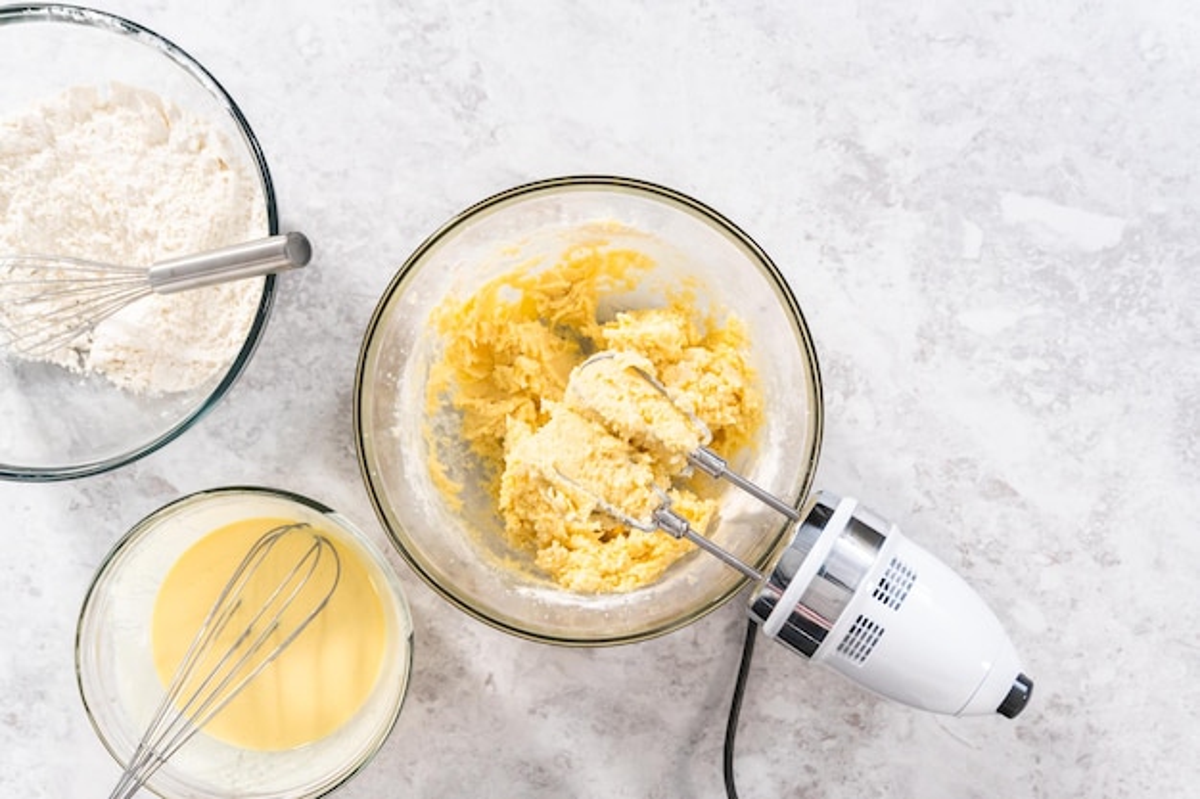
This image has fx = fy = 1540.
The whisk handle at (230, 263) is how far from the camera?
about 30.5 in

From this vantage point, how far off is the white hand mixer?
about 31.3 in

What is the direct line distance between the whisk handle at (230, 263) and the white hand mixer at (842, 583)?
about 13.8 in

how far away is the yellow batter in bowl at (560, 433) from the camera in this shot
about 33.6 in

